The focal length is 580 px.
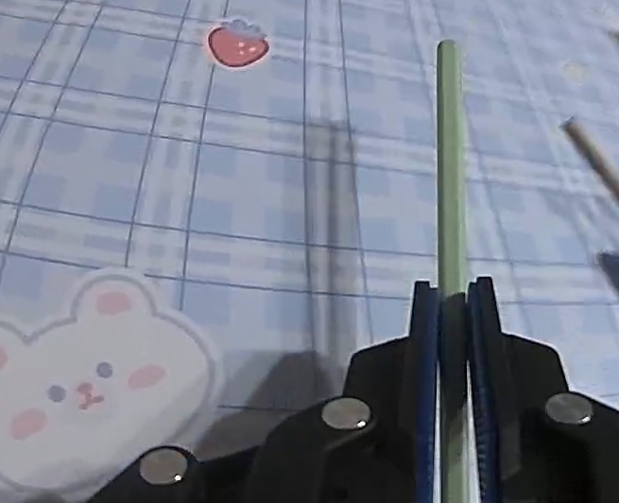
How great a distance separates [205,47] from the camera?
211 mm

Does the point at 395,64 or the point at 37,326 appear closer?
the point at 37,326

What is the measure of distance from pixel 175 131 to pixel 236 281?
0.057m

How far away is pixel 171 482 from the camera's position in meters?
0.074

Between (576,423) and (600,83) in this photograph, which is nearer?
(576,423)

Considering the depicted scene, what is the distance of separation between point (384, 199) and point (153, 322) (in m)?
0.085

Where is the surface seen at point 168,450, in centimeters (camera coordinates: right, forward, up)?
(-2.1, 7.9, -2.9)

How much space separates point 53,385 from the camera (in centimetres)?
13.1

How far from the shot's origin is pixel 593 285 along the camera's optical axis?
186 millimetres

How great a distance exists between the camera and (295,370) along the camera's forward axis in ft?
0.487

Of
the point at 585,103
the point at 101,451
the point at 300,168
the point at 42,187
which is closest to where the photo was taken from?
the point at 101,451

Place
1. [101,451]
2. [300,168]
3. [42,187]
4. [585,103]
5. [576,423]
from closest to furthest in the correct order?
1. [576,423]
2. [101,451]
3. [42,187]
4. [300,168]
5. [585,103]

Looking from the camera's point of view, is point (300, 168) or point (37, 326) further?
point (300, 168)

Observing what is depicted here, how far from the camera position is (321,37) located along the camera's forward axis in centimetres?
23.2

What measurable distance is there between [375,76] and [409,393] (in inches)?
6.48

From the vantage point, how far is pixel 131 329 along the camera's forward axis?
0.473 ft

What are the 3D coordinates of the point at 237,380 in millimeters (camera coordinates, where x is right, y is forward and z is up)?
(-19, 143, -32)

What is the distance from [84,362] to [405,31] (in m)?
0.197

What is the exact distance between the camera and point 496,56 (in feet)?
0.843

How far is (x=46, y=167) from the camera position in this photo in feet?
0.538

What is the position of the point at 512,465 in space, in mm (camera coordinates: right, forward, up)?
(26, 73, -30)

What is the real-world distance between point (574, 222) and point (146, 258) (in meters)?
0.151

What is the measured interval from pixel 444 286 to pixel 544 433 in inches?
2.24
